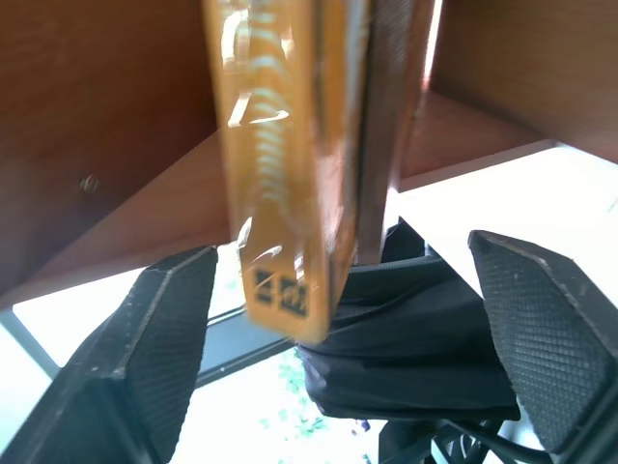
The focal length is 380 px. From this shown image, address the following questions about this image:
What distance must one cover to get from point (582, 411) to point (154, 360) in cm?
7.5

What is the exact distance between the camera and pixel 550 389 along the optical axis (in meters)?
0.071

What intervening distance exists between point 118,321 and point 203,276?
2.6cm

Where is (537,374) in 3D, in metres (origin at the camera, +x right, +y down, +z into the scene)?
(0.045, 0.028, 0.075)

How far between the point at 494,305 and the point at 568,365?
0.090 feet

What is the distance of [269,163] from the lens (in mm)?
89

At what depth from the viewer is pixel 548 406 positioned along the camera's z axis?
0.237 feet

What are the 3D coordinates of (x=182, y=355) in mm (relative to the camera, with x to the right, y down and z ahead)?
(-26, 25, 78)

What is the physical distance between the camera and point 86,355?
0.202 feet

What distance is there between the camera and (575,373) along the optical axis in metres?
0.065

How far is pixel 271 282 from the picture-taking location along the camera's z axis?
0.103 metres

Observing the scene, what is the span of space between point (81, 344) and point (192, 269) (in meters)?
0.026

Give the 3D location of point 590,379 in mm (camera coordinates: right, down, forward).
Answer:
(47, 24, 62)

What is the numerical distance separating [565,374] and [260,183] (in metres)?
0.073

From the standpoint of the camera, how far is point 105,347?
0.203 feet

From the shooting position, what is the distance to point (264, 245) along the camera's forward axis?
0.102m

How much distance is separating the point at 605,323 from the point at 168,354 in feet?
0.254

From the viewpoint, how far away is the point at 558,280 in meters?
0.069
